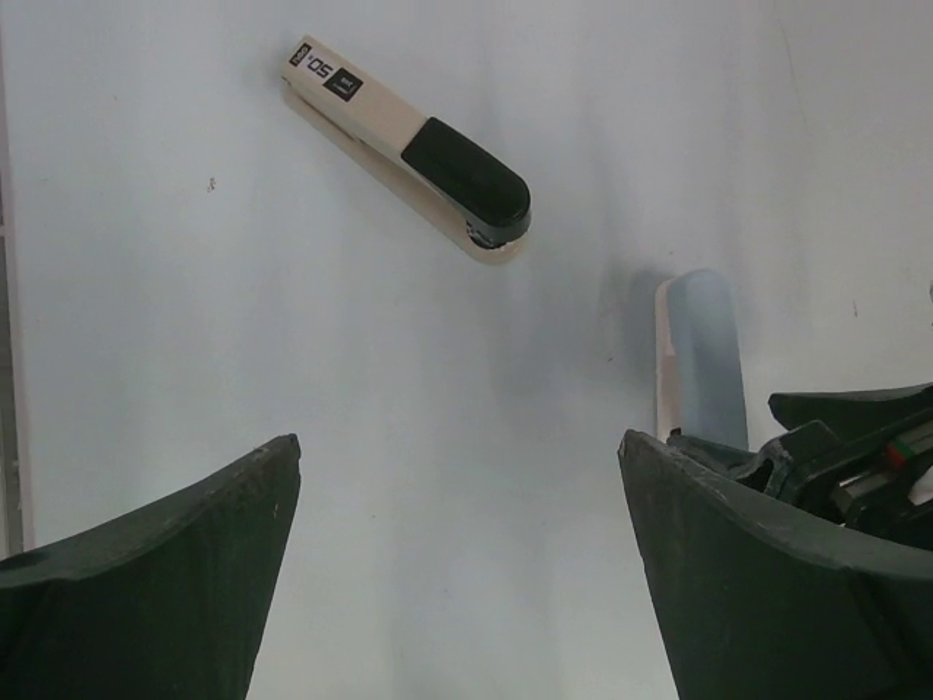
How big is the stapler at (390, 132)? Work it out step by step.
Actual size ≈ 14.6 cm
Edges: (291, 53), (522, 238)
Size in the image = √((522 − 291)² + (238 − 53)²) = 296 px
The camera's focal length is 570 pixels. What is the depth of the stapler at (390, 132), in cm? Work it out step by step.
Distance = focal length × actual size / size in the image = 570 × 14.6 / 296 = 28.1 cm
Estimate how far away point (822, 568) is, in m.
0.070
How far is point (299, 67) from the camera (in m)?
0.276
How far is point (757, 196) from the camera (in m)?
0.330
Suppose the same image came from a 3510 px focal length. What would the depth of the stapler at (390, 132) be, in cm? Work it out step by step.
Distance = focal length × actual size / size in the image = 3510 × 14.6 / 296 = 173.1 cm
